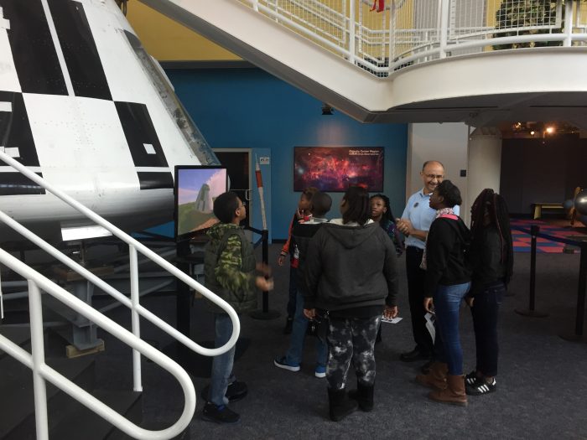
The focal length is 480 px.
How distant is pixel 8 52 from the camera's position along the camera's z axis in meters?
3.46

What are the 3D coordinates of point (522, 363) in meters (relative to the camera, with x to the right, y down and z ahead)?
(1.73, 1.09, 3.67)

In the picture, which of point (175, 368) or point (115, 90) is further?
point (115, 90)

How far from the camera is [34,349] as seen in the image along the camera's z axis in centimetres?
134

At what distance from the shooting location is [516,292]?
5812 mm

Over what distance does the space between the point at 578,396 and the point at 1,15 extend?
480cm

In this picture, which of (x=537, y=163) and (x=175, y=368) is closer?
(x=175, y=368)

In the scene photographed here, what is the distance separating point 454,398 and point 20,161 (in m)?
3.12

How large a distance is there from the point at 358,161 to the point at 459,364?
21.6ft

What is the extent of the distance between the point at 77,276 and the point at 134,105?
4.90ft

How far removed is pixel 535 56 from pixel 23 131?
12.8 ft

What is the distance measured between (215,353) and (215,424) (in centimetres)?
83

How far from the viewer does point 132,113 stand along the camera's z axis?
404cm

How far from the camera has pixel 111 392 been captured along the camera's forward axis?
2344mm

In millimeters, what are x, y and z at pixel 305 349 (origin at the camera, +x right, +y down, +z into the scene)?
(99, 1054, 3924)

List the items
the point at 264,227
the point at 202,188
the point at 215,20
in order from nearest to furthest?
the point at 202,188
the point at 215,20
the point at 264,227

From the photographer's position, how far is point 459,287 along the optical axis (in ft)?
9.40

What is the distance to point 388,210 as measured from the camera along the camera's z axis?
4023mm

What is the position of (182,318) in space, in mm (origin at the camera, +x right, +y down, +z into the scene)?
(-831, 740, 3619)

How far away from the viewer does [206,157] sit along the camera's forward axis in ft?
16.7

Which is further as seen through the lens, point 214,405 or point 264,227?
point 264,227

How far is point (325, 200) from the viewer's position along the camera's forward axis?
315 cm

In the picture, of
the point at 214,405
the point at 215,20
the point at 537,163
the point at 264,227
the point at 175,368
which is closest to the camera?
the point at 175,368
